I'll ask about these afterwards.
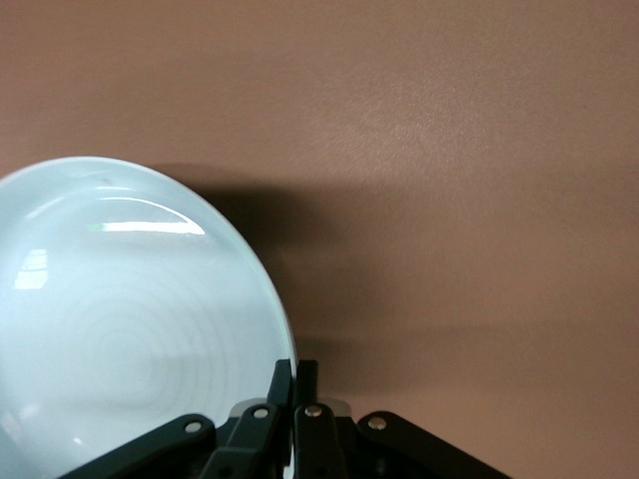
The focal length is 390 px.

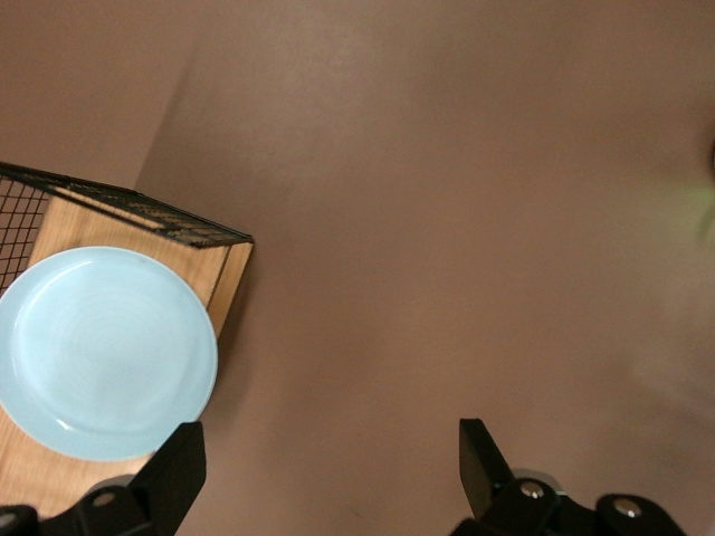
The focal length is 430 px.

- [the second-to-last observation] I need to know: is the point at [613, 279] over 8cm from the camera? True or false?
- true
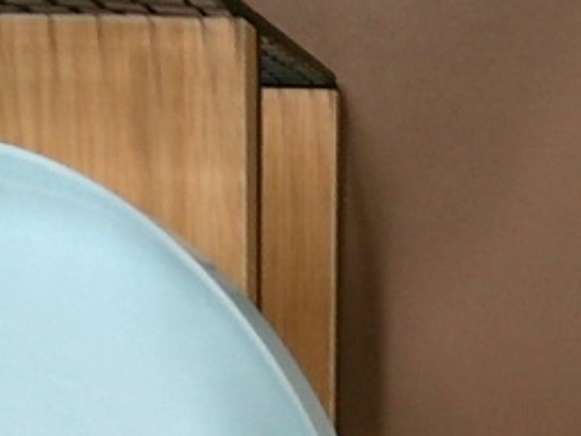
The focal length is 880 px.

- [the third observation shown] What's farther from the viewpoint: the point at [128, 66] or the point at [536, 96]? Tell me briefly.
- The point at [536, 96], by depth.
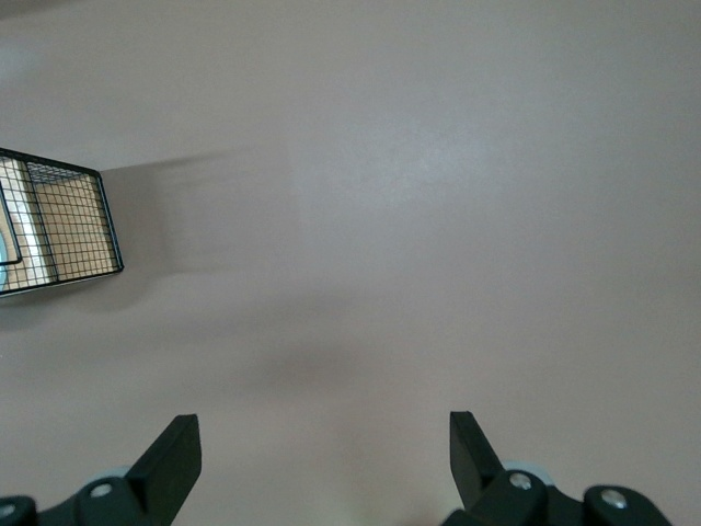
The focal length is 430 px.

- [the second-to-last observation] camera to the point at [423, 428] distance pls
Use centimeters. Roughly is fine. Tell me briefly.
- Depth: 38cm.
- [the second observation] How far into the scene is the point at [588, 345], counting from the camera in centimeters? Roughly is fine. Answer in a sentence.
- The point at [588, 345] sits about 59cm away.
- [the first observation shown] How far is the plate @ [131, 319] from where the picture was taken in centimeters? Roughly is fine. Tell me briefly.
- About 18cm from the camera.
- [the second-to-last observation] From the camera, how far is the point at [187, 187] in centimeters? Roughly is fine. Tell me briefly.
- Somewhere near 22cm.
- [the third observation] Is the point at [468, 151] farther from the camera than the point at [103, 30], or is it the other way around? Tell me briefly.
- Looks like the point at [468, 151].
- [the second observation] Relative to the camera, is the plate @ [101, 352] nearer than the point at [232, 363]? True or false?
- true
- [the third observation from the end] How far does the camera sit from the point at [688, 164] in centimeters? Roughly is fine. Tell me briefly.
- About 58cm from the camera.
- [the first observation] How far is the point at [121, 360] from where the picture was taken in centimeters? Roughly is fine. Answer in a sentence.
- The depth is 19cm.
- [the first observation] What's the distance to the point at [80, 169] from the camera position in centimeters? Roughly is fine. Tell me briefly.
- About 16cm.
